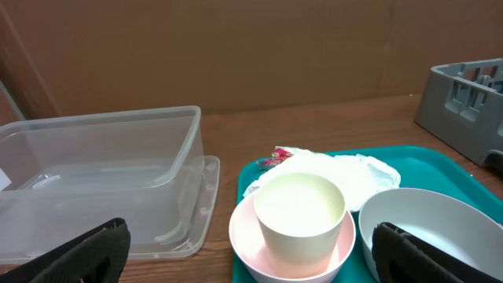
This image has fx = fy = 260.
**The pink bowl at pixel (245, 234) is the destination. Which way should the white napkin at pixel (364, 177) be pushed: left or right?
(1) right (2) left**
2

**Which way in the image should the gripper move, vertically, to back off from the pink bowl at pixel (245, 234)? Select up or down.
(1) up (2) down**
1

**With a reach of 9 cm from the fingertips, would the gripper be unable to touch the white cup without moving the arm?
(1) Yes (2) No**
1

